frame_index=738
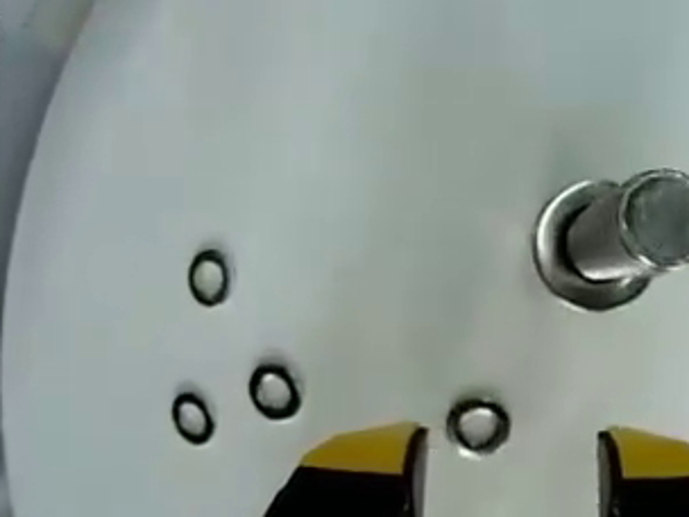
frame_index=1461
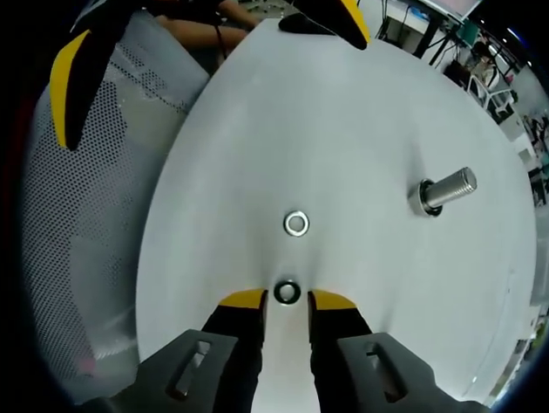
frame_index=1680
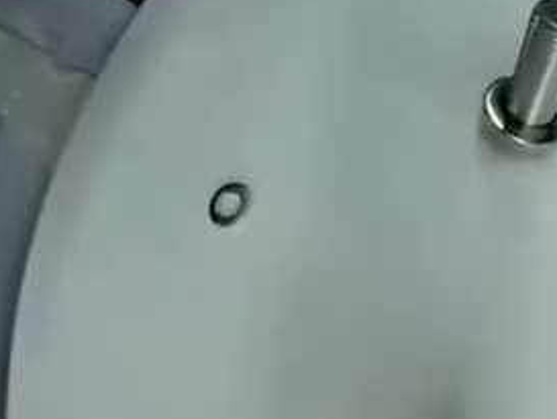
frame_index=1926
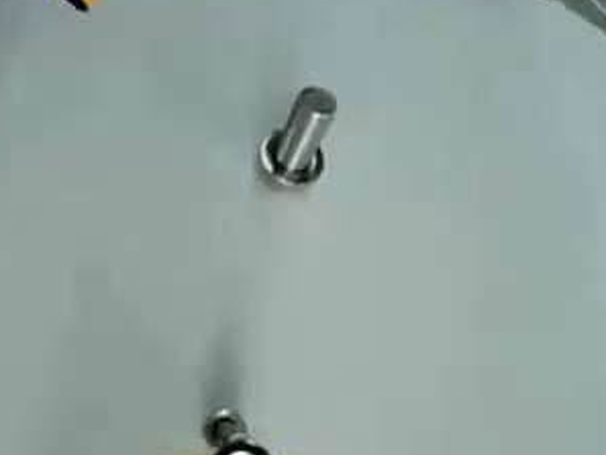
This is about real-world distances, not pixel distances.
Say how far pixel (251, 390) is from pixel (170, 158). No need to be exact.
5 in.
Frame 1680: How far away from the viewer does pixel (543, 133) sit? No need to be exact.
5 in.
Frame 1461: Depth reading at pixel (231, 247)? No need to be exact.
5 in.
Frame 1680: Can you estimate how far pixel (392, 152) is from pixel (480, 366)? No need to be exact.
4 in.
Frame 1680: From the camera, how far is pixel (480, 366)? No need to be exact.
5 in.
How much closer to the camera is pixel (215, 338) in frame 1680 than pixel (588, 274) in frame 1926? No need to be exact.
5 in.
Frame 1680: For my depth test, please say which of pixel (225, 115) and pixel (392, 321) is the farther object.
Pixel (225, 115).
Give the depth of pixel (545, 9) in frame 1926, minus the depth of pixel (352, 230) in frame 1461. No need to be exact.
13 in.
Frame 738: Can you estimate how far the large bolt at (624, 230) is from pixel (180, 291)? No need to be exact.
6 in.
